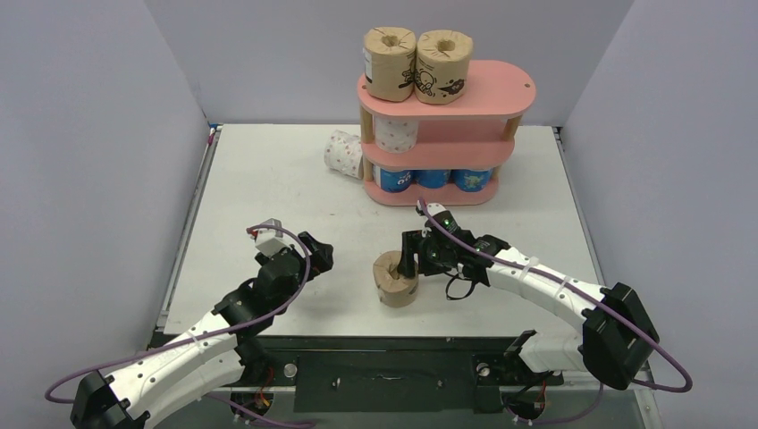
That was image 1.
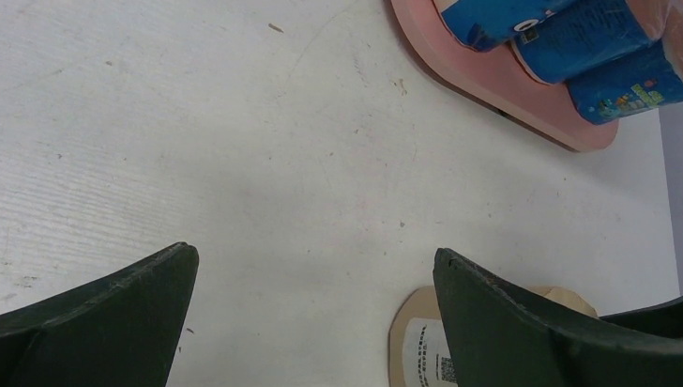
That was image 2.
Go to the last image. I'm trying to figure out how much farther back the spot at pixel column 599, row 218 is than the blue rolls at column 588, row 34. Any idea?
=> Roughly 15.2 centimeters
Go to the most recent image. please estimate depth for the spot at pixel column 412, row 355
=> Roughly 28.7 centimeters
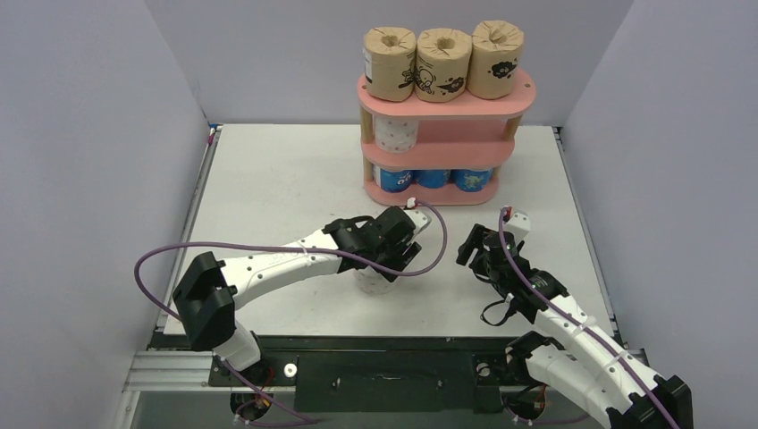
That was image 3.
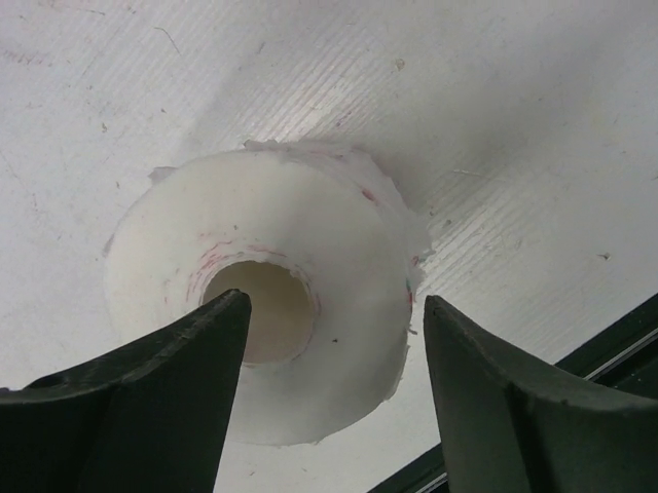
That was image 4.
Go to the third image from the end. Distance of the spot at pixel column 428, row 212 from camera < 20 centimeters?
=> Nope
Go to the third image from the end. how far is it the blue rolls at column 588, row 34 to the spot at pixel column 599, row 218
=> Roughly 25.9 centimeters
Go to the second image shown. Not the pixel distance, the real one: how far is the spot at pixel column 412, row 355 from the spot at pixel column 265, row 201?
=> Roughly 15.1 centimeters
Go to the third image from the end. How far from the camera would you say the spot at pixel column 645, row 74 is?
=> Roughly 42.8 centimeters
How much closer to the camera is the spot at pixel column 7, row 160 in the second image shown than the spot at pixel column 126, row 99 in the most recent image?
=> 5.8 centimeters
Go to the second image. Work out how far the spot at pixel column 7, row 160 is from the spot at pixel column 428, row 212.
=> Roughly 29.9 centimeters
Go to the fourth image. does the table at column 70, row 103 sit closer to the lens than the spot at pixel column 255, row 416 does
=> Nope
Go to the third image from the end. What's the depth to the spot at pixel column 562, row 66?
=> Roughly 42.1 centimeters
